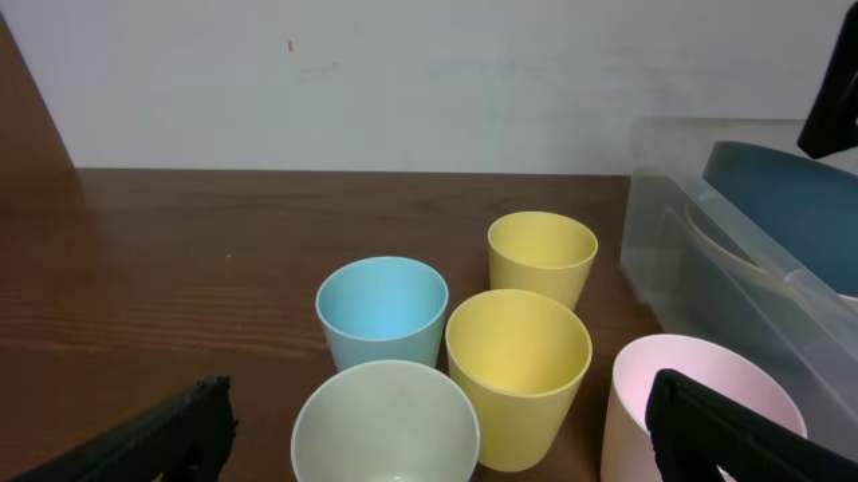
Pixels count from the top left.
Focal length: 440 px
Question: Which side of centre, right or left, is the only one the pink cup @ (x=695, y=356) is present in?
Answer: right

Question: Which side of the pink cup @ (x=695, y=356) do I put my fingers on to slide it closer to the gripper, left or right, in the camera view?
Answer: right

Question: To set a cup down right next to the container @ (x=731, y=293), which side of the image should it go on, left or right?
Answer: right

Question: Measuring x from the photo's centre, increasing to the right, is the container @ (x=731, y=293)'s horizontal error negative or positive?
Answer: positive

